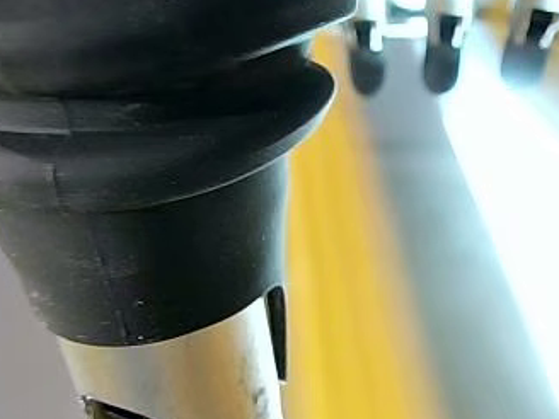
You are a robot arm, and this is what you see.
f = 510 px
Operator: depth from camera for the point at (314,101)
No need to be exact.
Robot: 7 cm.
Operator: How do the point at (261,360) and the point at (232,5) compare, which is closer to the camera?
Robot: The point at (232,5).
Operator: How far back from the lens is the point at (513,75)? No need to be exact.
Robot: 16 cm.
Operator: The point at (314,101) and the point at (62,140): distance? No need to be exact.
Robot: 3 cm.
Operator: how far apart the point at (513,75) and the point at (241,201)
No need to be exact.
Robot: 13 cm.
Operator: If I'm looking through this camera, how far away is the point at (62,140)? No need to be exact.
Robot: 6 cm.
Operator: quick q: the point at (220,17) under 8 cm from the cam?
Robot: Yes.
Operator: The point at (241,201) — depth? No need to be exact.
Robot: 7 cm.
